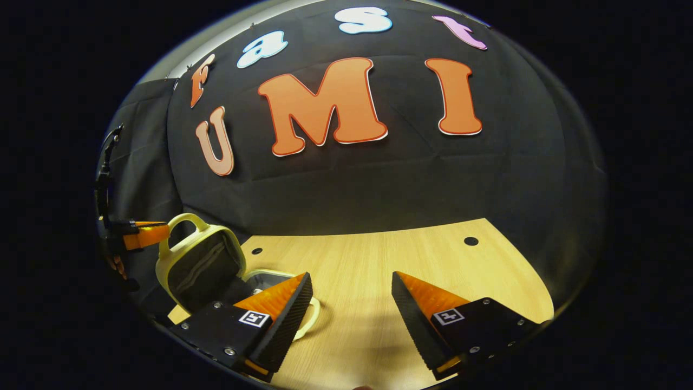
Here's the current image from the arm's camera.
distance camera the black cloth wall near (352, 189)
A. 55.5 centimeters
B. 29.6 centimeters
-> A.
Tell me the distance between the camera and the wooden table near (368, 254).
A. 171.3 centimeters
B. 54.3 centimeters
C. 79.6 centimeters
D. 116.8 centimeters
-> B.
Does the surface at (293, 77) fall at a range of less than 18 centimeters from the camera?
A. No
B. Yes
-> A.
